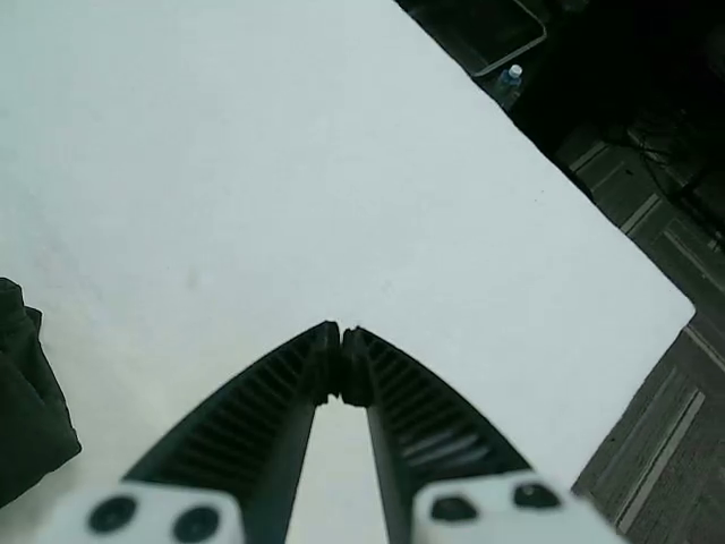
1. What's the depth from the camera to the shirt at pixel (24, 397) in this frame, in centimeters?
26.6 centimeters
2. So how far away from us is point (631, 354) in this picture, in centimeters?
40.5 centimeters
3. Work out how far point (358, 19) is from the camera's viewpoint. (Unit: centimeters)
50.0 centimeters
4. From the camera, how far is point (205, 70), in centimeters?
41.6 centimeters
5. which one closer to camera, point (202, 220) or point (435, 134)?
Point (202, 220)
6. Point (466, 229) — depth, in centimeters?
41.6 centimeters
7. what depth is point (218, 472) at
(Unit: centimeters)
8.5 centimeters
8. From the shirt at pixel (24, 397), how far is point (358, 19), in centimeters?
42.4 centimeters
